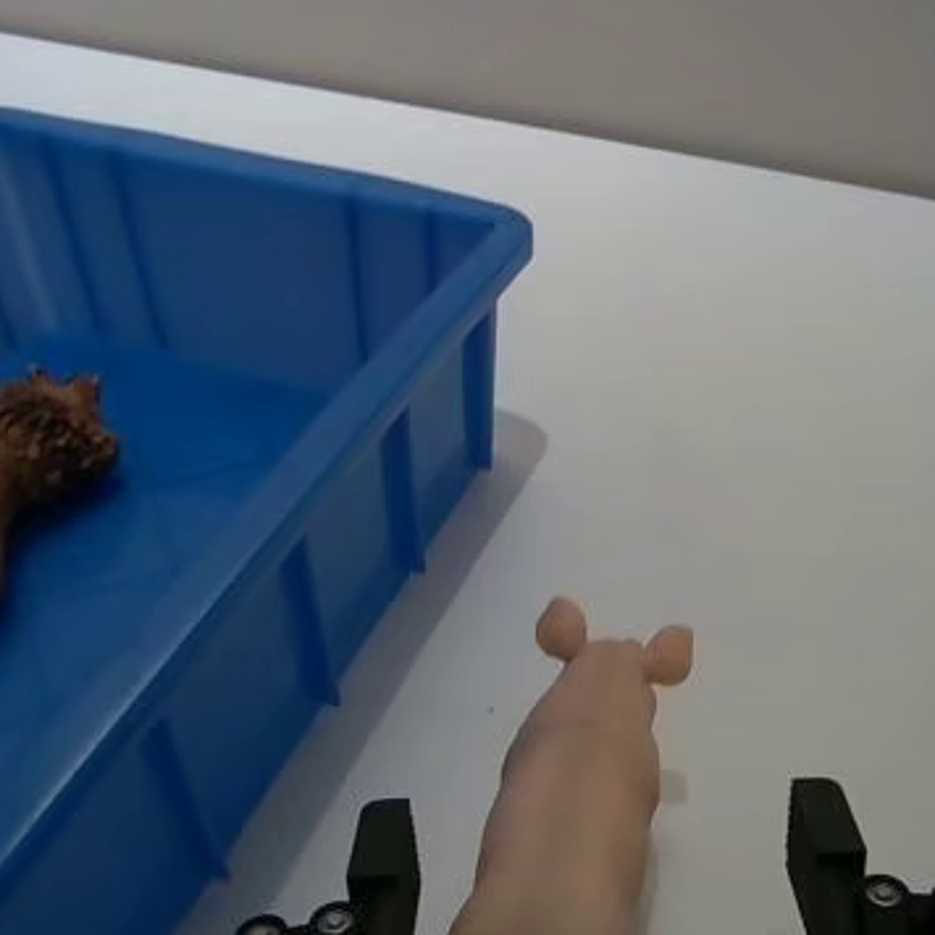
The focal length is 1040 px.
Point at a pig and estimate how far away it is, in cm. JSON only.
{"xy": [555, 904], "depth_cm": 15.5}
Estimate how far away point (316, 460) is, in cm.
19.4
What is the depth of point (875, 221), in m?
0.438
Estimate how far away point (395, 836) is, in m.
0.164
